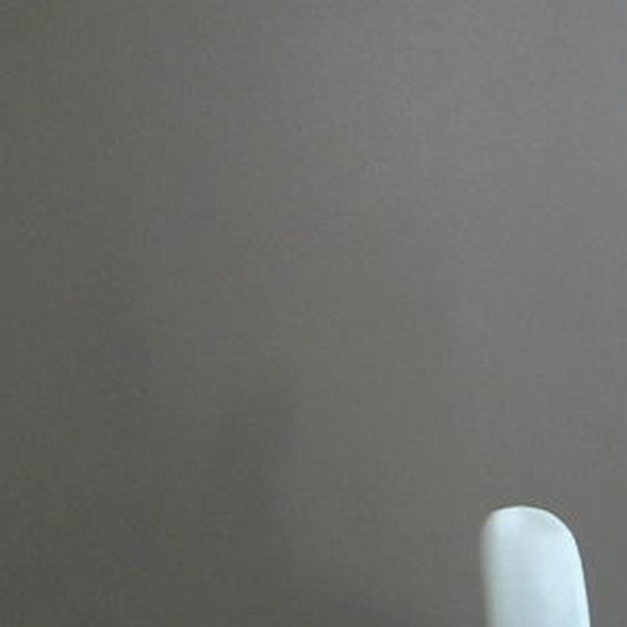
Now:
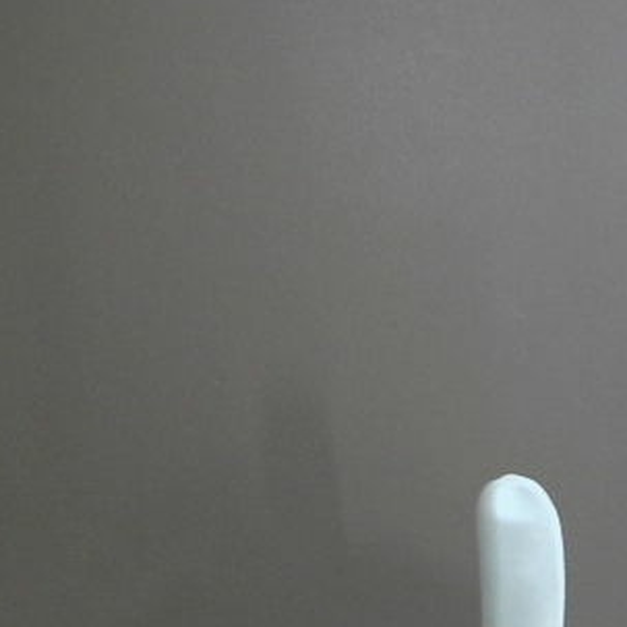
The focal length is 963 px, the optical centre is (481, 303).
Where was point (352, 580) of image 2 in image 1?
[294, 616]
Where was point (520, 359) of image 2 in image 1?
[489, 376]
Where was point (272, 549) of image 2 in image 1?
[206, 580]
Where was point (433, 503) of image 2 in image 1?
[387, 533]
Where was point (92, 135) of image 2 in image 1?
[26, 124]
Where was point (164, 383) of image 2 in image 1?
[94, 397]
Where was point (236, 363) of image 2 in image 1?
[175, 375]
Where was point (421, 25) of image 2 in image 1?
[394, 13]
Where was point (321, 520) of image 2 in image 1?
[262, 549]
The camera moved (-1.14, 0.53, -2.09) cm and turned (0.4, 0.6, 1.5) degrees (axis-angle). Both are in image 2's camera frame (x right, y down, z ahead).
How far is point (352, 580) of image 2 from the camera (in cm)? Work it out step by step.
In image 1: (294, 616)
Lens distortion: small
Without the rotation = (294, 616) rotated by (-0.4, -0.6, -1.5) degrees = (291, 629)
Parallax in x = 291 - 352 = -61 px
Pixels from centre = 291 - 481 = -190 px
Depth = (focal length * move right - pixels from centre * move ahead) / parallax = (963 * (-1.14) - (-190) * (-2.09)) / (-61) = (-1097.82 - 397.1) / (-61) = -1494.92 / (-61) = 24.5 cm
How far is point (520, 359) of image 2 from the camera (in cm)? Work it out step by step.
In image 1: (489, 376)
Lens distortion: small
Without the rotation = (489, 376) rotated by (-0.4, -0.6, -1.5) degrees = (481, 383)
Parallax in x = 481 - 520 = -39 px
Pixels from centre = 481 - 481 = 0 px
Depth = (focal length * move right - pixels from centre * move ahead) / parallax = (963 * (-1.14) - 0 * (-2.09)) / (-39) = (-1097.82 - 0) / (-39) = -1097.82 / (-39) = 28.1 cm
